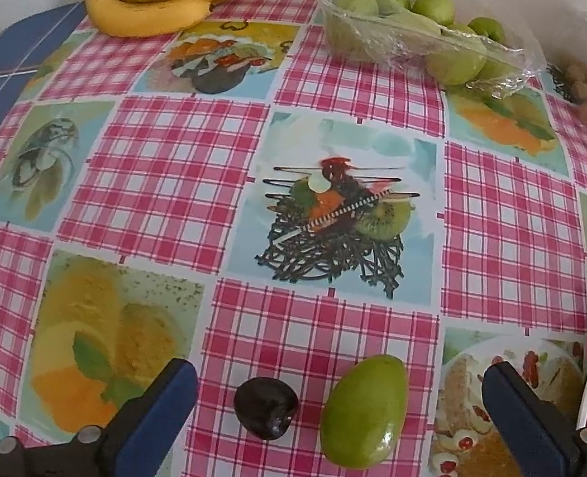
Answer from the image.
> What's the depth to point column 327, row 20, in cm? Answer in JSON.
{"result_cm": 22.2}
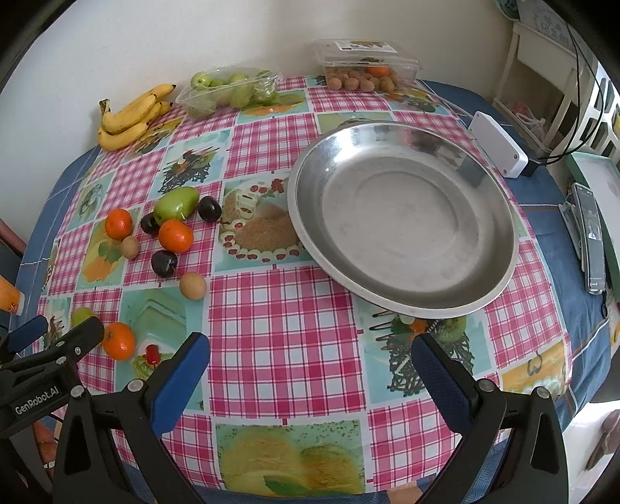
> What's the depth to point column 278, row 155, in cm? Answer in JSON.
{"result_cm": 27.3}
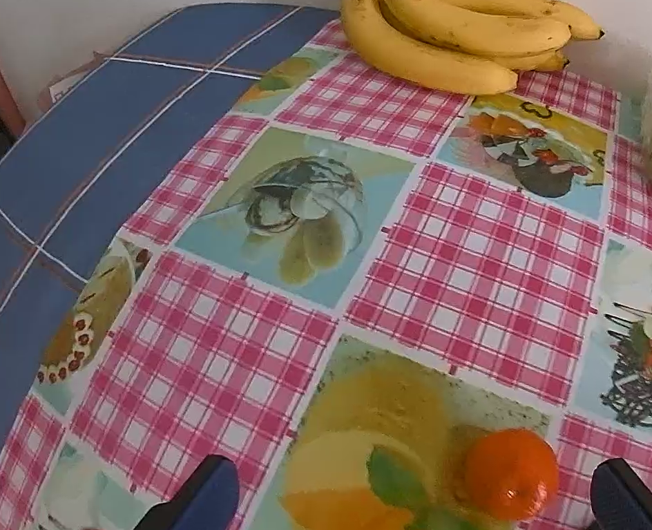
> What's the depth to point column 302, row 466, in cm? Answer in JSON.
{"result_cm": 18.2}
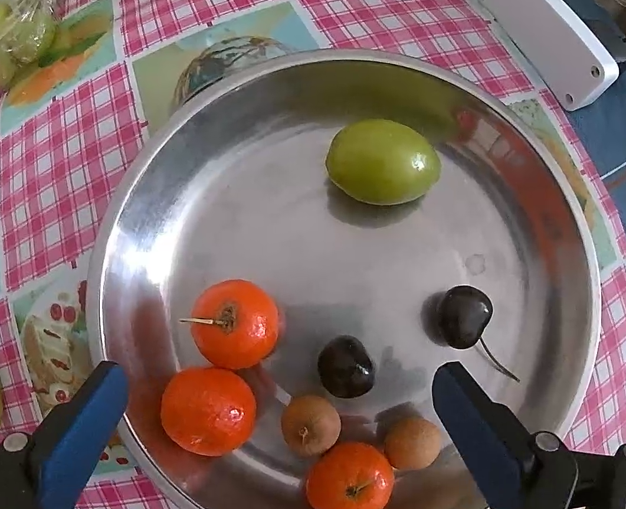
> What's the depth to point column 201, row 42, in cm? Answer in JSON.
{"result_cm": 19.9}
